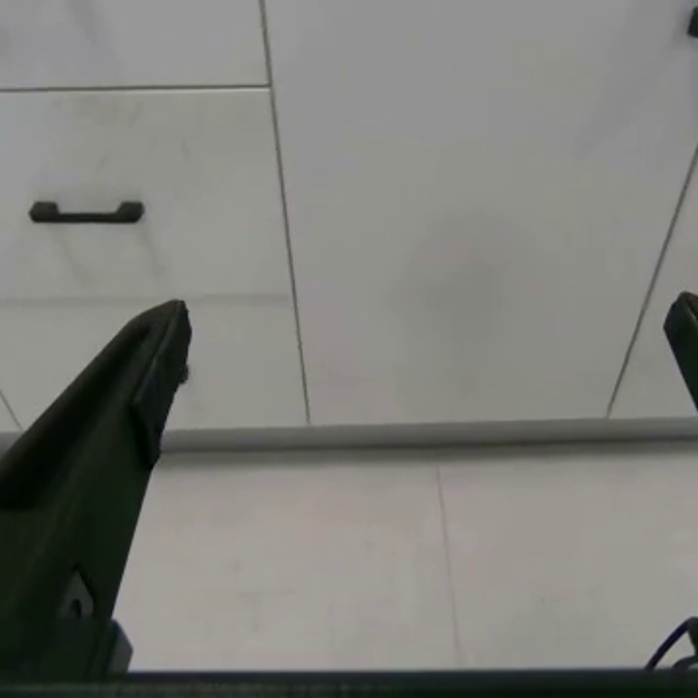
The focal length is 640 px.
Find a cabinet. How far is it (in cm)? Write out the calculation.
Location: (487, 194)
Opposite edges: (289, 212), (671, 212)
Apparent size = 671 − 289 = 382 px
Physical size ≈ 37.3 cm
Distance from the camera = focal length × physical size / apparent size = 640 × 37.3 / 382 = 62.5 cm
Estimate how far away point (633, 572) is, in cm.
77.2
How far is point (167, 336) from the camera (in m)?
0.122
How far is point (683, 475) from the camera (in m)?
0.873
